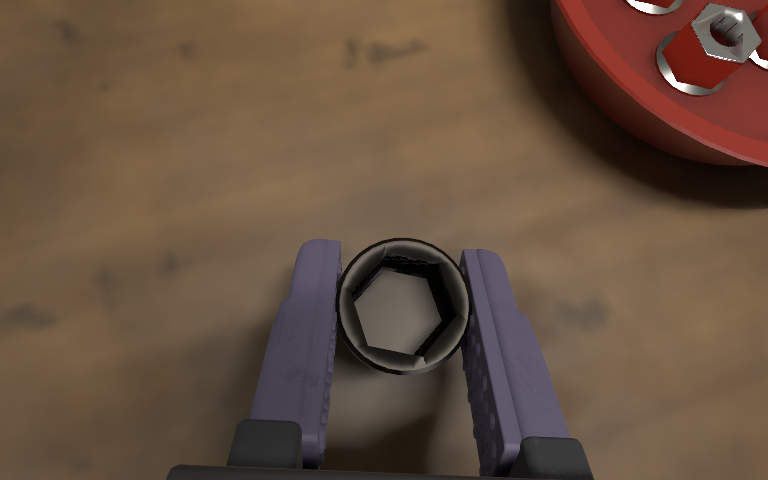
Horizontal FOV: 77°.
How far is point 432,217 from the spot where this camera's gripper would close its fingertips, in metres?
0.031

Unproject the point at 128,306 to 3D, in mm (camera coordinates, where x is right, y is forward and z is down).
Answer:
(-75, 142, 19)

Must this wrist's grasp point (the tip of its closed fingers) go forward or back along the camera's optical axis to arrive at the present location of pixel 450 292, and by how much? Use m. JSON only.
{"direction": "back", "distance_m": 0.020}

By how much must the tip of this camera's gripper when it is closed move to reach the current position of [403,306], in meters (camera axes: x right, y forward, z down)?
(0.001, -0.004, 0.010)

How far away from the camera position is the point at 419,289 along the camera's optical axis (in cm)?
12.7

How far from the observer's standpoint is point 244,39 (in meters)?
0.167

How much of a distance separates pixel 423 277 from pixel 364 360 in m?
0.031

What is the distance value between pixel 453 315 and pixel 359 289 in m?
0.024

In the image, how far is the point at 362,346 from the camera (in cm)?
10.6

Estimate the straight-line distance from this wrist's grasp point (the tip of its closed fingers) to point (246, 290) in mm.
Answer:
48

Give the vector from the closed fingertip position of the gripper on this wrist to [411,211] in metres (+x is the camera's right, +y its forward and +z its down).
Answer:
(0.005, 0.025, -0.017)

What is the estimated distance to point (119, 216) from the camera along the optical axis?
0.149 m

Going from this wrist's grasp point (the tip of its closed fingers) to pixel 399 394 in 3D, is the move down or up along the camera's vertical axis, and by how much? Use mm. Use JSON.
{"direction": "down", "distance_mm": 37}

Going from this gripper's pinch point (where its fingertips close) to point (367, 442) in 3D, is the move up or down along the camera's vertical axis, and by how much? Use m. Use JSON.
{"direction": "down", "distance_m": 0.050}

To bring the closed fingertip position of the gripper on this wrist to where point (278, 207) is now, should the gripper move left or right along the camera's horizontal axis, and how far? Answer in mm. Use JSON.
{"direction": "left", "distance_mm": 37}

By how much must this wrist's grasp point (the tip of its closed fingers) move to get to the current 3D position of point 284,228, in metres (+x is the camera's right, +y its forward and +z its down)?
(-0.035, 0.021, -0.011)

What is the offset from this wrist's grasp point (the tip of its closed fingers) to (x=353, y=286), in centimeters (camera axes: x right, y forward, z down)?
(-1.1, -2.1, 0.3)

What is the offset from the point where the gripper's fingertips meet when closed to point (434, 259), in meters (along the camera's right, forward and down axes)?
(0.008, -0.018, -0.003)

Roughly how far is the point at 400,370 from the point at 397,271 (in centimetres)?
3.0

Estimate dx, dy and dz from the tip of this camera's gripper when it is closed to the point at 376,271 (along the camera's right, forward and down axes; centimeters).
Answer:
(-0.6, -0.7, 0.0)
